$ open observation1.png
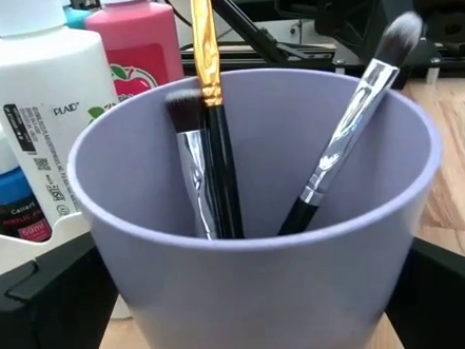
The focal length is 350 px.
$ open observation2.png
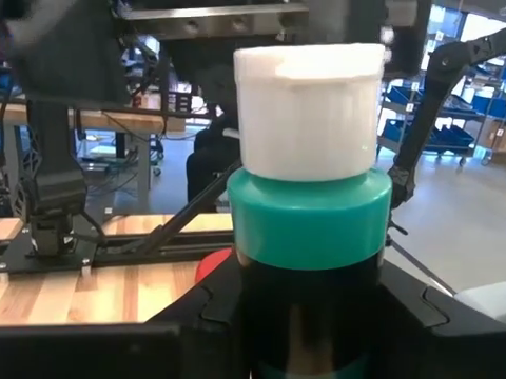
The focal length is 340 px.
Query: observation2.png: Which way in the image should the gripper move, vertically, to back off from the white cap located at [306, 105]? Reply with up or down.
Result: down
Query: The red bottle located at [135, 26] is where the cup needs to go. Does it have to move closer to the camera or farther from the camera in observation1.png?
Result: farther
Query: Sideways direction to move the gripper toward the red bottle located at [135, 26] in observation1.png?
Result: left
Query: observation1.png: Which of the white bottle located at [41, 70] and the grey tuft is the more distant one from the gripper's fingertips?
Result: white bottle
